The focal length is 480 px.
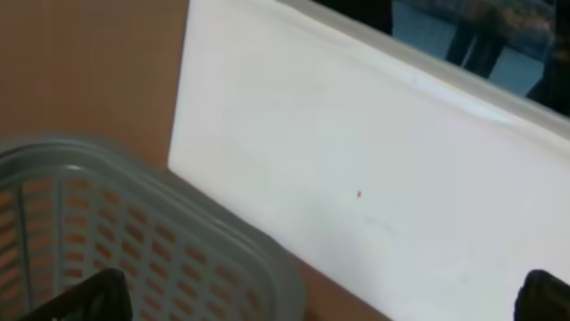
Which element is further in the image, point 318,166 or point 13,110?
point 318,166

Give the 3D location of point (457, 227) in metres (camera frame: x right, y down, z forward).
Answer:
(0.224, 0.087, 0.607)

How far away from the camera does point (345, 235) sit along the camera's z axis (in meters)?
0.719

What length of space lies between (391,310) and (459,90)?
0.358 meters

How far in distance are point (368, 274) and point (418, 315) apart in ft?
0.299

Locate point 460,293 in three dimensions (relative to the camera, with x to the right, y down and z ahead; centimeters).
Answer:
(23.9, 18.0, 64.1)

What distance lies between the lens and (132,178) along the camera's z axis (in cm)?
44.0

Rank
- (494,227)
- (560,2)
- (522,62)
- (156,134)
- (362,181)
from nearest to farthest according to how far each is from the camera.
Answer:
(560,2)
(522,62)
(494,227)
(362,181)
(156,134)

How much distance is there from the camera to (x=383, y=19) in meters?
0.591

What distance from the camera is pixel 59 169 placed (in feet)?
1.476

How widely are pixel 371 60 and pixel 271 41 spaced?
6.03 inches

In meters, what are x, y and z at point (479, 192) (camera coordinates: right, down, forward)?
(0.240, 0.039, 0.572)

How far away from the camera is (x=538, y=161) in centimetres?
51.9

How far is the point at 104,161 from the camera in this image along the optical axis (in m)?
0.446

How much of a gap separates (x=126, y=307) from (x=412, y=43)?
21.45 inches

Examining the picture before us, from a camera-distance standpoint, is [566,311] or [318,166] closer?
[566,311]

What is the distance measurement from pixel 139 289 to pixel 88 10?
32.8cm

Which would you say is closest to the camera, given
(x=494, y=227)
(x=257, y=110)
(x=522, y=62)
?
(x=522, y=62)

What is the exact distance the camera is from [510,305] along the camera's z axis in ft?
1.979

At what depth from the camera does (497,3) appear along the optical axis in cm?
50.6

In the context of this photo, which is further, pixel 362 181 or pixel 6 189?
pixel 362 181

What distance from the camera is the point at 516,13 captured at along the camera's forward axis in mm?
499

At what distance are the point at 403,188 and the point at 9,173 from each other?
0.446 meters
